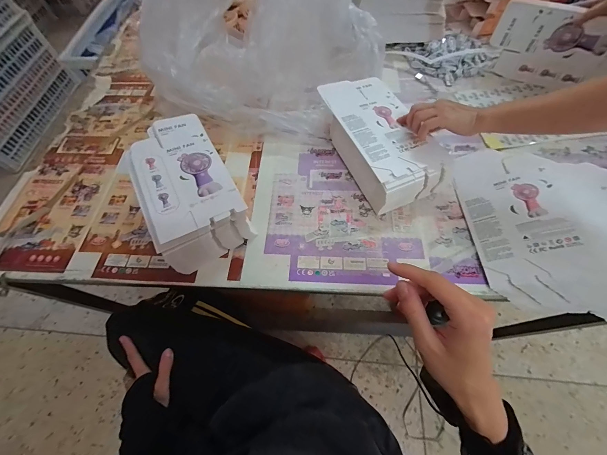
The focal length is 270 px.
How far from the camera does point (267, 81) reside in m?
0.552

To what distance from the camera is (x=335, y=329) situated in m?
0.954

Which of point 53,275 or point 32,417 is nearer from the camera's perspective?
point 53,275

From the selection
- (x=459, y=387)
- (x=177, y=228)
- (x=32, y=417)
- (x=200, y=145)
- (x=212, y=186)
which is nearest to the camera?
(x=459, y=387)

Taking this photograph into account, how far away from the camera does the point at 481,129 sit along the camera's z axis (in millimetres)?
413

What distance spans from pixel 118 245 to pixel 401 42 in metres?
0.795

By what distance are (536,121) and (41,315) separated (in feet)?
5.730

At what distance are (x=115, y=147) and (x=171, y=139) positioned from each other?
206 millimetres

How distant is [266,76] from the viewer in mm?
545

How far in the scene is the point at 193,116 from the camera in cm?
50.8

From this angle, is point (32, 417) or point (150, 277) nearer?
point (150, 277)

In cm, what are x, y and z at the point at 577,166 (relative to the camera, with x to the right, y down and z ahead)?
(44.8, -10.0, 44.0)

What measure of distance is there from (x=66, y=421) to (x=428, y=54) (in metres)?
1.666

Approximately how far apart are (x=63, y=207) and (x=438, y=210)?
70.8cm

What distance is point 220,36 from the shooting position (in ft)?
2.202

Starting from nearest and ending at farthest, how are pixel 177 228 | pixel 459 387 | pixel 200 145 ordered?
pixel 459 387
pixel 177 228
pixel 200 145

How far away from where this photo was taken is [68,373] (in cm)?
106.3

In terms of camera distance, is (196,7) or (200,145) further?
(196,7)

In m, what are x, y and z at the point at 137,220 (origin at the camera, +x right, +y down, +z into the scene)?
(-0.308, -0.013, 0.500)

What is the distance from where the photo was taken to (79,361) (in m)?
1.075

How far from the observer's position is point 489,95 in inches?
23.66

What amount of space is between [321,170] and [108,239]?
41.2 cm

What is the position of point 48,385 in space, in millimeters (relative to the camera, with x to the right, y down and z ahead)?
(-992, 614, 1048)
